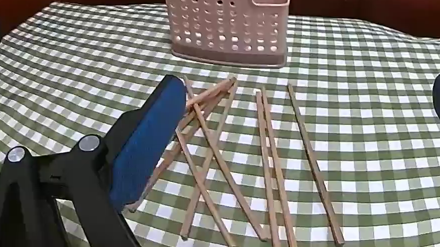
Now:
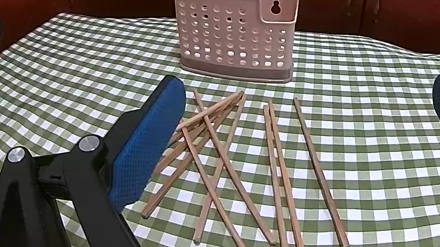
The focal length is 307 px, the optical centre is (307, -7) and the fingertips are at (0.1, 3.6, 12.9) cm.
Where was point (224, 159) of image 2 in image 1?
[214, 149]
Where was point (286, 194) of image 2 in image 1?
[278, 187]
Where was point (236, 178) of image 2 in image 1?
[226, 169]
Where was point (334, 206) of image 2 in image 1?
[329, 199]
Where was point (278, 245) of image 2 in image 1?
[269, 241]
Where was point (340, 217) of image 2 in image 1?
[335, 211]
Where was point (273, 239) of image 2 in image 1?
[264, 235]
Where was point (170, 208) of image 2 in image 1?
[157, 201]
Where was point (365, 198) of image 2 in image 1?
[362, 191]
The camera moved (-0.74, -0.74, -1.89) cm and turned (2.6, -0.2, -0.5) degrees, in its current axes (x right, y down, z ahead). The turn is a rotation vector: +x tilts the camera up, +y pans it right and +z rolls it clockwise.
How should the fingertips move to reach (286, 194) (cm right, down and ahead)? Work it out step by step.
Same point in image 1: (278, 187)
Lens distortion: too large to triangulate
Depth by eye ~ 26.7 cm
Right of the camera ~ -2.3 cm
Down from the camera ~ 20.9 cm
From the fingertips = (right, down, depth) - fingertips = (-2.3, 20.9, 26.7) - (0.1, 3.6, 12.9) = (-2.4, 17.3, 13.8) cm
Between the fingers? no
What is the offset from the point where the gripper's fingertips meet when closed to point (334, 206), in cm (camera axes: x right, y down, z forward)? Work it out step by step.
Same point in image 1: (329, 199)
Lens distortion: too large to triangulate
Depth by eye ~ 25.3 cm
Right of the camera ~ 2.7 cm
Down from the camera ~ 21.5 cm
From the fingertips = (right, down, depth) - fingertips = (2.7, 21.5, 25.3) - (0.1, 3.6, 12.9) = (2.6, 17.9, 12.4) cm
Between the fingers? no
